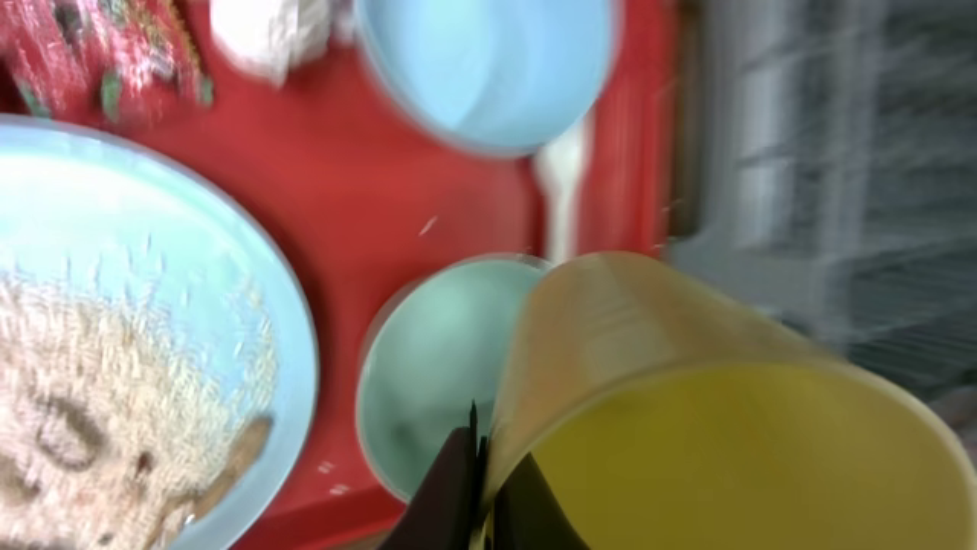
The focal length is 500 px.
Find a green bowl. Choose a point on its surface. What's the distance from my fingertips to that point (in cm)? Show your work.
Where the fingertips would meet: pixel (484, 452), depth ≈ 9.5 cm
Green bowl: pixel (438, 336), depth ≈ 25.7 cm
Forward = object depth − fingertip depth = 25.7 − 9.5 = 16.2 cm
Right of the fingertips ≈ -2.5 cm
Down from the fingertips ≈ -0.3 cm
Total distance = √(forward² + right² + down²) = √(16.2² + (-2.5)² + (-0.3)²) = 16.4 cm
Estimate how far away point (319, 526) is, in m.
0.24
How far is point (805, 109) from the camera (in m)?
0.26
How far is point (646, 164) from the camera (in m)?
0.30
